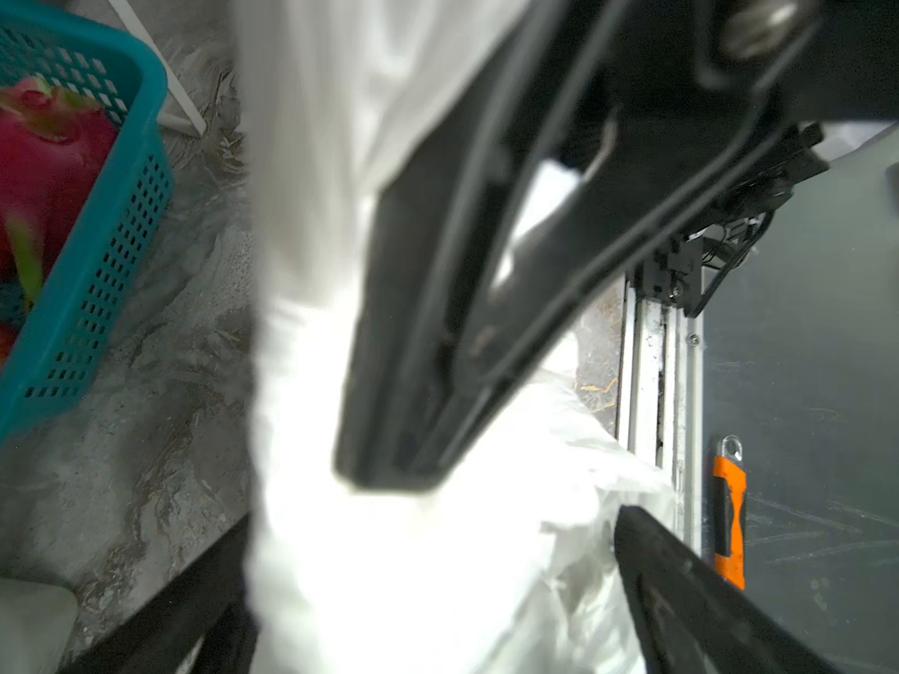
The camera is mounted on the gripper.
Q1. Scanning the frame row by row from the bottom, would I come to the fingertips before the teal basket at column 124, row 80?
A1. Yes.

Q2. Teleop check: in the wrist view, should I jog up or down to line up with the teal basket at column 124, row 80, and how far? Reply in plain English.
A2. Target offset 4.2 in up.

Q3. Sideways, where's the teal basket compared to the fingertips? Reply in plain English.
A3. 8.5 in to the left to line up with the teal basket.

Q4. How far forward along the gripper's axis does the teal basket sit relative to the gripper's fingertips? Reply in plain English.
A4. 9.2 in.

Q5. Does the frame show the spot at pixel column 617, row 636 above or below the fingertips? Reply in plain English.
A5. In the frame, the spot at pixel column 617, row 636 is below the fingertips.

